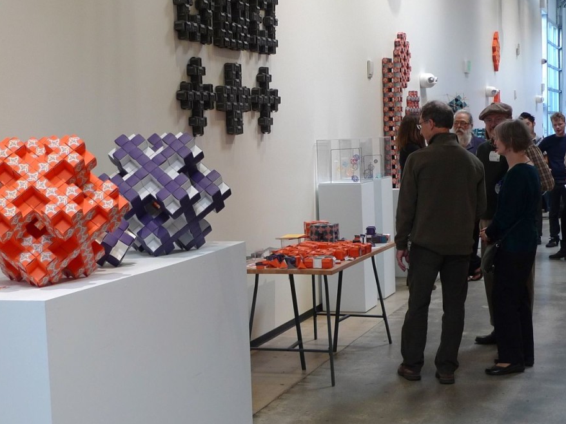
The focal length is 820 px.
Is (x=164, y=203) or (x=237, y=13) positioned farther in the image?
(x=237, y=13)

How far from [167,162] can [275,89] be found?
95.0 inches

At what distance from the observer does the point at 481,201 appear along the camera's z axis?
4.50m

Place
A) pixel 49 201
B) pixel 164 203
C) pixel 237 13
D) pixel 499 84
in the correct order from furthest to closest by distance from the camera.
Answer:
pixel 499 84
pixel 237 13
pixel 164 203
pixel 49 201

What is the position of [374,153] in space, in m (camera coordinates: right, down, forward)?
(0.77, -0.49, 6.80)

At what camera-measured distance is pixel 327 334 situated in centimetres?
585

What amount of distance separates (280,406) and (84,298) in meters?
1.88

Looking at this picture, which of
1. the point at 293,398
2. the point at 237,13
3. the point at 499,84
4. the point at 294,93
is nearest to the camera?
the point at 293,398

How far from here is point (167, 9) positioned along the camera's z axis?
14.7 feet

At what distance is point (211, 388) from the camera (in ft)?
11.0

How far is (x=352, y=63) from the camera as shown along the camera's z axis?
7284 mm

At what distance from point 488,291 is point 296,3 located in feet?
8.35

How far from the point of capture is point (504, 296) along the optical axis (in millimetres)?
4530

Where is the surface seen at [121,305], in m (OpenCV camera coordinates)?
(-0.54, 0.31, 2.73)

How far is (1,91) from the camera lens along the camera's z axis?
333 cm

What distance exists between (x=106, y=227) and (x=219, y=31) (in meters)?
2.46

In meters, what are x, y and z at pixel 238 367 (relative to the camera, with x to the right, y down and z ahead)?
(-0.20, 0.69, 3.62)

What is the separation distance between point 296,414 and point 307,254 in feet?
3.24

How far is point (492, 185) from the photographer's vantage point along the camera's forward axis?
217 inches

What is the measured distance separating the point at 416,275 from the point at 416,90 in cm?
521

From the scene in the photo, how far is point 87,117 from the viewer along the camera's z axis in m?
3.83

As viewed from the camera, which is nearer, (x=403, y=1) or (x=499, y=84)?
(x=403, y=1)
